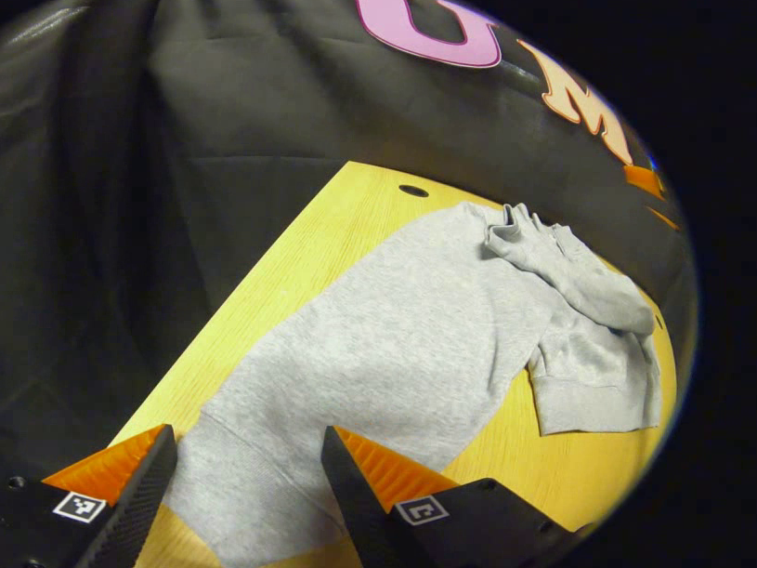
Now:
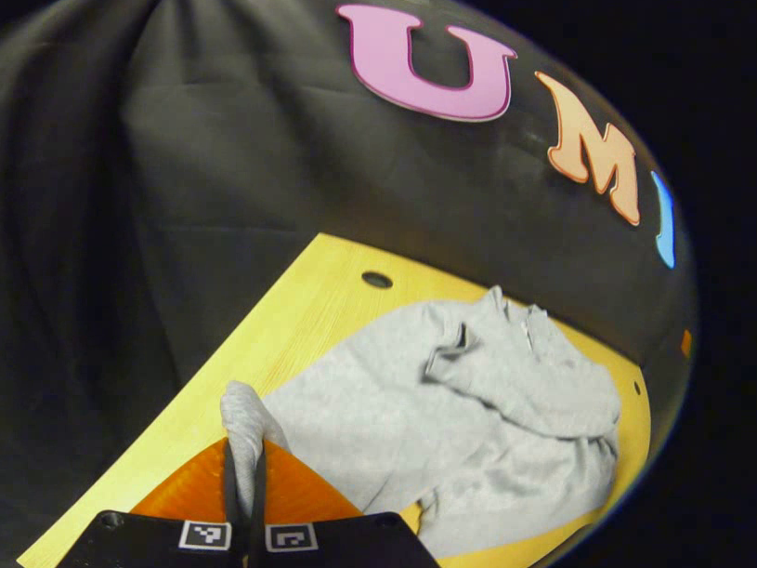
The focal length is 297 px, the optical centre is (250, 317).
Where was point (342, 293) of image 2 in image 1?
[385, 199]
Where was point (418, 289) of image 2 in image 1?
[452, 198]
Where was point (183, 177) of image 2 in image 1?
[214, 115]
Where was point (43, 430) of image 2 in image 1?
[80, 373]
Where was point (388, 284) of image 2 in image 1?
[424, 193]
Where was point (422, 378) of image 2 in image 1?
[482, 256]
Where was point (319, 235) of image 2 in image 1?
[349, 162]
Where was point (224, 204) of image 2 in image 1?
[256, 138]
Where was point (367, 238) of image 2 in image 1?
[393, 163]
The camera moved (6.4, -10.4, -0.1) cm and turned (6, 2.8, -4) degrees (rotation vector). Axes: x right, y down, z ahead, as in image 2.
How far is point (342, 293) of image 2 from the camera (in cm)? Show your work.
Same point in image 1: (385, 199)
Lens distortion: too large to triangulate
Depth by eye ≈ 41.2 cm
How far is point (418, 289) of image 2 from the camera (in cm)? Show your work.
Same point in image 1: (452, 198)
Lens distortion: too large to triangulate
Depth by eye ≈ 43.2 cm
